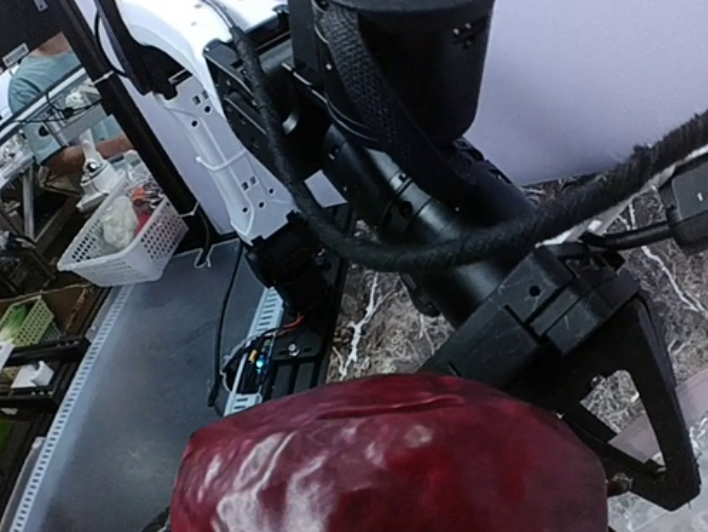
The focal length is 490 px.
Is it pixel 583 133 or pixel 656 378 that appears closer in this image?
pixel 656 378

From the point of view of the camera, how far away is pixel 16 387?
30.05 inches

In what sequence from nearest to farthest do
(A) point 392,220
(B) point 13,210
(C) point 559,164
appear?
1. (A) point 392,220
2. (C) point 559,164
3. (B) point 13,210

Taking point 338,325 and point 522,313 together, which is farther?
point 338,325

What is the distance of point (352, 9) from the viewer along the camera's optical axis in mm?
118

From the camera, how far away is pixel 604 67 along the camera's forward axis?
0.584 meters

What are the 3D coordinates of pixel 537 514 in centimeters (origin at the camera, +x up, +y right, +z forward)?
(-3.6, 2.7, 6.2)

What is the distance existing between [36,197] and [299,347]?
3.549 m

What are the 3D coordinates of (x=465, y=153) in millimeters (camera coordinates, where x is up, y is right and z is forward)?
(43, 41, 177)

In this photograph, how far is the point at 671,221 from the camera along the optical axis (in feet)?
0.421

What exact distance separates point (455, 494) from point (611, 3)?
0.683m

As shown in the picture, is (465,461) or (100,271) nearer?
(465,461)

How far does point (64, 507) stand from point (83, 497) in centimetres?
4.2

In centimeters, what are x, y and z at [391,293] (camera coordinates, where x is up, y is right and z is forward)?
(-3.4, 4.6, 60.9)

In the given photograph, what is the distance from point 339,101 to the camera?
0.162 metres

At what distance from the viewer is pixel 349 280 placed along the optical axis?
65.5 cm

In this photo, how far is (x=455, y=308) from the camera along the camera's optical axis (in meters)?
0.167

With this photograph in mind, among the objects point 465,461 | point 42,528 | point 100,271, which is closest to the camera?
point 465,461

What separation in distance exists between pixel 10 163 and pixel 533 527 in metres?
4.140

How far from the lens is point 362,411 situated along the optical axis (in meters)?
0.072

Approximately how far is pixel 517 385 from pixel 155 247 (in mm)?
795

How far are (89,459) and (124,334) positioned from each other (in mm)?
244

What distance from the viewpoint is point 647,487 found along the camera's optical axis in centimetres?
13.7
